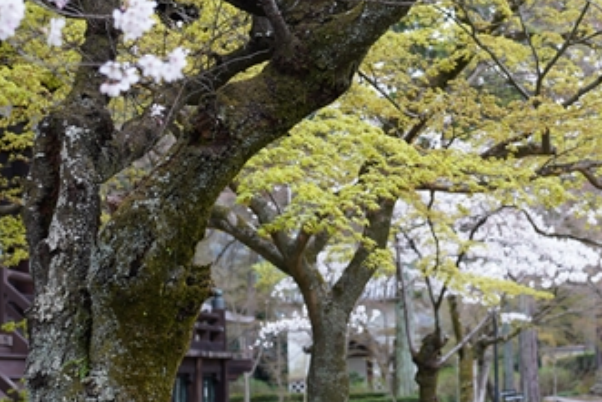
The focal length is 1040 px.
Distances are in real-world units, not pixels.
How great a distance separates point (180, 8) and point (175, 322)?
399cm

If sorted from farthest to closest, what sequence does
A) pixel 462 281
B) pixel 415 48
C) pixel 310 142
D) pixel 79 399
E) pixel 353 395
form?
pixel 353 395 > pixel 462 281 > pixel 415 48 > pixel 310 142 > pixel 79 399

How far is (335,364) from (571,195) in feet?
13.9

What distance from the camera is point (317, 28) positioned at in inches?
235

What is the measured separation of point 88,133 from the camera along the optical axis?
19.3 ft

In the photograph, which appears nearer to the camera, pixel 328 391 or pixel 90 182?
pixel 90 182

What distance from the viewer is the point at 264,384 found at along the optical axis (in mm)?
47444

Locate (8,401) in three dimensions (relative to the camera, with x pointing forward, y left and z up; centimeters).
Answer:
(1015, 281, -193)

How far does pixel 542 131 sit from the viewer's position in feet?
32.9

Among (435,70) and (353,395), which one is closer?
(435,70)

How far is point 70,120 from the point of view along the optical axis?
5.90 metres

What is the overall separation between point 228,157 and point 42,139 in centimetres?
116

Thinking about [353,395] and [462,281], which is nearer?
[462,281]

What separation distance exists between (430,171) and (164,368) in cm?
468

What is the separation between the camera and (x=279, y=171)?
8.92 m

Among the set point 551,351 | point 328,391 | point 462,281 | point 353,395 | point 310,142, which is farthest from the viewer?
point 551,351

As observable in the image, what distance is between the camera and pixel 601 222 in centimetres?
1706

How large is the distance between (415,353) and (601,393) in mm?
37580

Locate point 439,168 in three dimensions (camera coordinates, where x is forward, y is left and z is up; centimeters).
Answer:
(941, -125, 30)

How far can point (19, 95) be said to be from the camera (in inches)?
337

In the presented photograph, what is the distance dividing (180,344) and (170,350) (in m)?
0.09

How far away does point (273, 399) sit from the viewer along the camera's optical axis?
44844 mm

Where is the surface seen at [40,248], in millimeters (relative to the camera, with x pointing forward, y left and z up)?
(5858, 1424, -265)
